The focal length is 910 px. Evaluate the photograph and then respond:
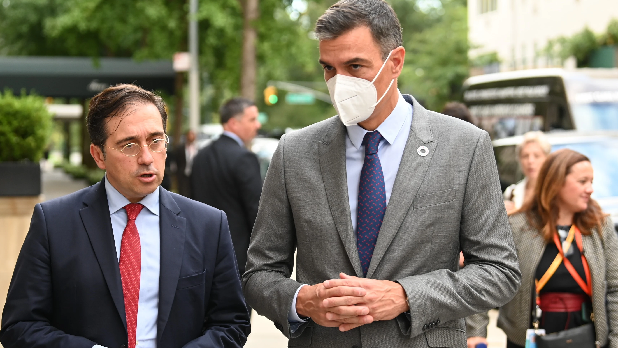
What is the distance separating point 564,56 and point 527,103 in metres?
21.4

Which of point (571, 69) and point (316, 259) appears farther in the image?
point (571, 69)

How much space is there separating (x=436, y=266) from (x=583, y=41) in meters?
34.2

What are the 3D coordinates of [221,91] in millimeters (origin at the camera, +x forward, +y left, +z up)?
(33557, 3184, 3026)

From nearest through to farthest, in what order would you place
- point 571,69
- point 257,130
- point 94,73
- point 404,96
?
1. point 404,96
2. point 257,130
3. point 571,69
4. point 94,73

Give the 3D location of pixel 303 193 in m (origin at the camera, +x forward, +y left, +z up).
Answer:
(2.86, 0.02, -0.06)

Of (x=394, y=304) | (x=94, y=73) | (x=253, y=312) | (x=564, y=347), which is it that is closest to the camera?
(x=394, y=304)

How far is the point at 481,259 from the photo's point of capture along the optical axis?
278 cm

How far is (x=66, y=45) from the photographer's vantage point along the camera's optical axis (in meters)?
29.2

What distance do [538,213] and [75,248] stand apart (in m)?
2.61

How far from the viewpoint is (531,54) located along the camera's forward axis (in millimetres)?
48056

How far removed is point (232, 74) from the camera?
2546cm

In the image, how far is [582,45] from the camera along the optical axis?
35.2 metres

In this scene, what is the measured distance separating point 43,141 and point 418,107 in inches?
261

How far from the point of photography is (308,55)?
24.0 meters

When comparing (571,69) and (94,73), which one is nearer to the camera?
(571,69)

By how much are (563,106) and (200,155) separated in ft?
29.4

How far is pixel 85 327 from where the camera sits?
9.12 feet

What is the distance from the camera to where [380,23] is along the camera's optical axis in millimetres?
2795

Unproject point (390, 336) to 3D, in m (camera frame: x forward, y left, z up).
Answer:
(2.73, -0.24, -0.49)

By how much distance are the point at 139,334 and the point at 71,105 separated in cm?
5759

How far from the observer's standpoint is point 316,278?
2.82 meters

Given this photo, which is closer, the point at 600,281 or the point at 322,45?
the point at 322,45
